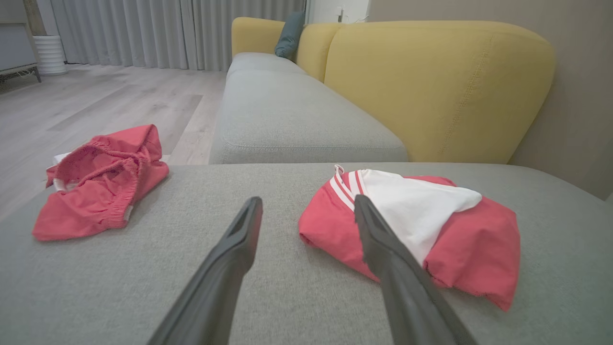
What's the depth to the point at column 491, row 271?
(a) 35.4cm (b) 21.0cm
b
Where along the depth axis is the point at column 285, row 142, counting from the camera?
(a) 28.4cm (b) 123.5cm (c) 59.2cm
c
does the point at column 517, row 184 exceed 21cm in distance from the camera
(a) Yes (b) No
a
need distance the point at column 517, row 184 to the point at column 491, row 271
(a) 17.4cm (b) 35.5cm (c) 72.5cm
b
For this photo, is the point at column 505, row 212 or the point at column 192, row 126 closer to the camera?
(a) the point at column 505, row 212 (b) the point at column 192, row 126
a
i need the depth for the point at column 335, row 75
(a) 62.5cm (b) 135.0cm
b
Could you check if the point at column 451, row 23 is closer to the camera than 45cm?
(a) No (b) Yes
a
